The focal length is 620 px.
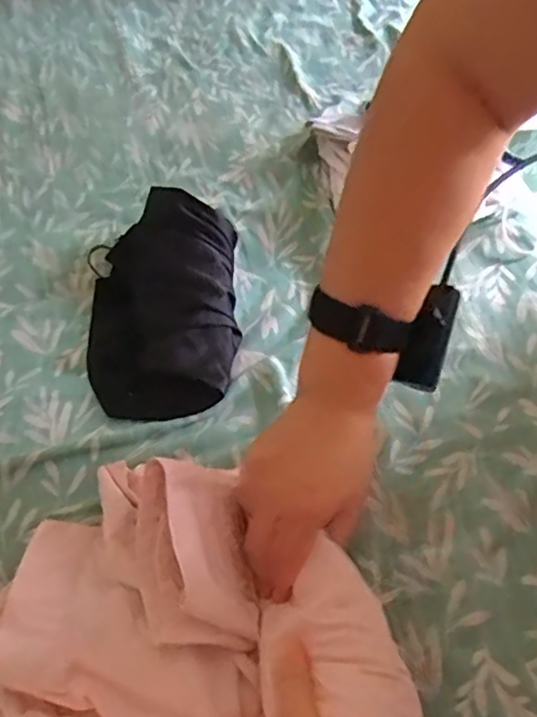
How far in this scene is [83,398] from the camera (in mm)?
527

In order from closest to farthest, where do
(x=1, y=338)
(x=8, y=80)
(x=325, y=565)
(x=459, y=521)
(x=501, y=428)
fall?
(x=325, y=565), (x=459, y=521), (x=501, y=428), (x=1, y=338), (x=8, y=80)

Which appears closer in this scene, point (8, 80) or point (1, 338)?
point (1, 338)

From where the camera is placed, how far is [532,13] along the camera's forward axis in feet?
1.012

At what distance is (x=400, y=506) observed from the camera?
45.8 cm

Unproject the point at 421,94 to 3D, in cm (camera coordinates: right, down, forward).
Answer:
(8.3, -14.3, 34.8)

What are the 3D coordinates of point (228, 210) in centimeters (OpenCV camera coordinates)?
(-4.2, -15.2, 65.5)

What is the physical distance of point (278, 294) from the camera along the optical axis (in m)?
0.597

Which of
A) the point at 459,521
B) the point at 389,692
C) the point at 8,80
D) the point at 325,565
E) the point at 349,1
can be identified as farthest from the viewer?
the point at 349,1

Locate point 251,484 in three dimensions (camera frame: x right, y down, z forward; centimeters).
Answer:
(-1.1, 8.3, 39.8)

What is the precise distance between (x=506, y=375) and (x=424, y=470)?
12.6cm

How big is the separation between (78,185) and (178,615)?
517mm

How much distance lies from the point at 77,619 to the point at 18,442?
0.598ft

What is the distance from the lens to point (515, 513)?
0.454 metres

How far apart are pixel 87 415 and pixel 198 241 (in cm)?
18.7

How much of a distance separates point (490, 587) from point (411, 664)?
79 mm

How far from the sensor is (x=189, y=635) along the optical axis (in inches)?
14.08

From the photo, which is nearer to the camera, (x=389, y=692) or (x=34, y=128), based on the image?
(x=389, y=692)

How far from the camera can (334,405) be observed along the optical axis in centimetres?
39.2

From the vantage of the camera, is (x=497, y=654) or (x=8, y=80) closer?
(x=497, y=654)

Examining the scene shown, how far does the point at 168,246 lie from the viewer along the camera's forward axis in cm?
57.1

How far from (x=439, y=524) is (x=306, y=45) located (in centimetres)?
68.9

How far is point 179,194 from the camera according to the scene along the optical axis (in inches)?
23.26
